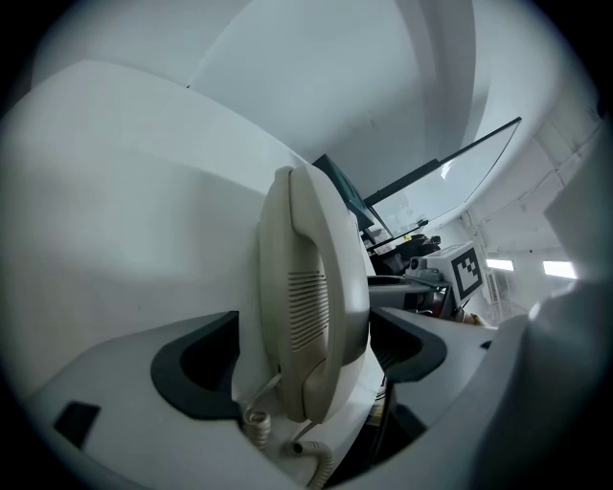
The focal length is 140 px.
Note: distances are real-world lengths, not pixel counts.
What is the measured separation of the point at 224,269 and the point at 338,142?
0.675 metres

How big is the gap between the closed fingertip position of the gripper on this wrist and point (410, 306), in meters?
0.110

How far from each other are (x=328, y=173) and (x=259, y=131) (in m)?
0.180

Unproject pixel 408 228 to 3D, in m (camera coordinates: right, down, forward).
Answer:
(0.840, -0.121, 1.048)

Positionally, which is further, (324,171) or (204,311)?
(324,171)

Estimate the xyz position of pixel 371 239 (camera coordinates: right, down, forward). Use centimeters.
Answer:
(40.3, -2.0, 85.9)

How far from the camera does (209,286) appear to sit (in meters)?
0.094

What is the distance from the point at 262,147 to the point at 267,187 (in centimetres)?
11.0

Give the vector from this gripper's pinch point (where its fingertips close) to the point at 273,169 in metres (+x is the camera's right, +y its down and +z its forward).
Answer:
(-0.067, -0.184, 0.129)

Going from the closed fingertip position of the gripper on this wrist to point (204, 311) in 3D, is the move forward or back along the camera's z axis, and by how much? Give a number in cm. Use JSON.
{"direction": "back", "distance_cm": 2.7}

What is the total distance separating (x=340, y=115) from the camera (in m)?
0.434

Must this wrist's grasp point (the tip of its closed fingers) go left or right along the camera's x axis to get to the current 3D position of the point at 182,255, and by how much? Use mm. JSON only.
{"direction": "left", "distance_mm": 98}

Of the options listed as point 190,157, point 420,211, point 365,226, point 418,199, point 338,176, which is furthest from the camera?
point 420,211

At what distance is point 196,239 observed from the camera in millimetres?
100

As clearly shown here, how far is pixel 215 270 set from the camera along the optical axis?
10.3 centimetres

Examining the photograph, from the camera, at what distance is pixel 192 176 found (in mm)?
117

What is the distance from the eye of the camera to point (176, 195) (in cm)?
9.8

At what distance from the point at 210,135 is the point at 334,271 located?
9.27 inches

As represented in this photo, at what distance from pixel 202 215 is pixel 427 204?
38.05 inches

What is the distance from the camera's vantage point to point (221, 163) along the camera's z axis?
0.500 feet

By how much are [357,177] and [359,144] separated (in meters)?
0.247

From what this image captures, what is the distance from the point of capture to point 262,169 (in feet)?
0.702

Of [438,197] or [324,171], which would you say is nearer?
[324,171]

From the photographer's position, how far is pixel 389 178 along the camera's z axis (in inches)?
34.14

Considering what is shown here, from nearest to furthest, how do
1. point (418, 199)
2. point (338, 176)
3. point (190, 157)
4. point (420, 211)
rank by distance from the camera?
1. point (190, 157)
2. point (338, 176)
3. point (418, 199)
4. point (420, 211)

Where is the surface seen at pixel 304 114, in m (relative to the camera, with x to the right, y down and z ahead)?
(-0.009, -0.453, 0.409)

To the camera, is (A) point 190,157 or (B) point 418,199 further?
(B) point 418,199
